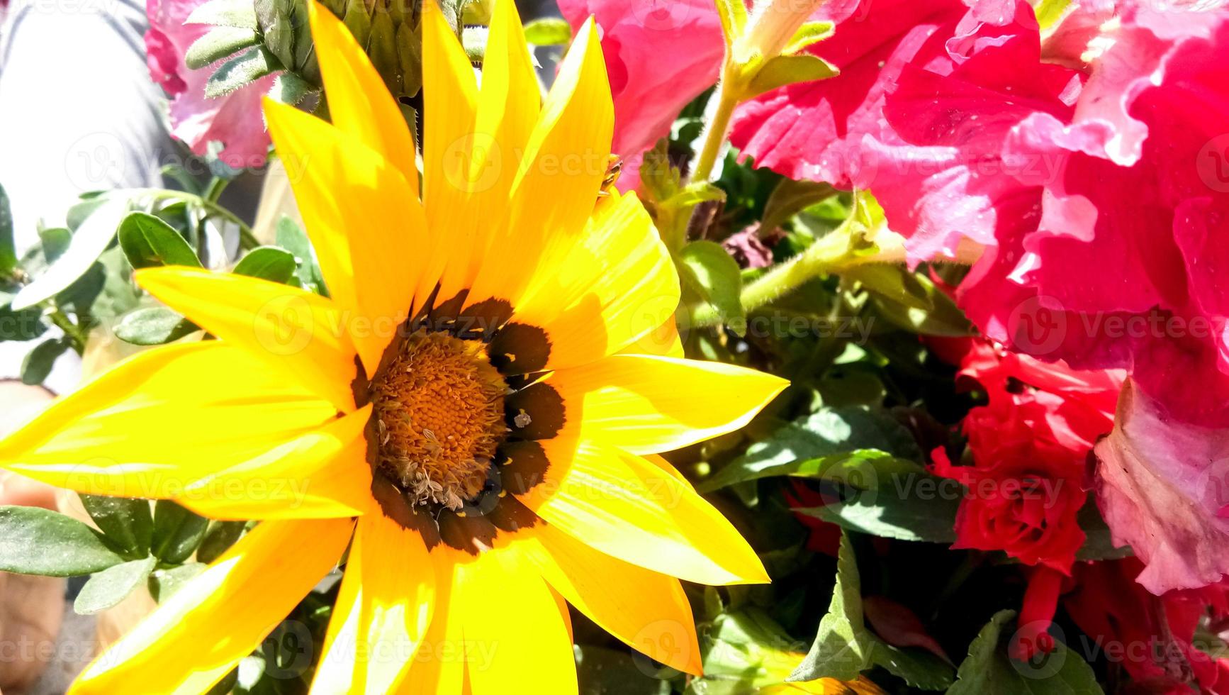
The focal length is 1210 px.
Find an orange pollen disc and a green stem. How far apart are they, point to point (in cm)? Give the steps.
Orange pollen disc: pixel (438, 417), depth ~ 14.0 cm
Green stem: pixel (209, 208), depth ~ 17.0 cm
Gap across the image ~ 4.6 cm
Depth gap = 17.0 - 14.0 = 3.0 cm
Straight-line distance = sqrt(gap across the image**2 + depth gap**2) = sqrt(4.6**2 + 3.0**2) = 5.5 cm
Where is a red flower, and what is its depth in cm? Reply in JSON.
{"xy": [1029, 455], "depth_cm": 14.9}
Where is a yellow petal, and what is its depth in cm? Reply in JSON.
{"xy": [554, 175], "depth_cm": 12.2}
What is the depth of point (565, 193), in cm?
12.3
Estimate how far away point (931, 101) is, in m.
0.129
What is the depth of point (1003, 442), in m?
0.148
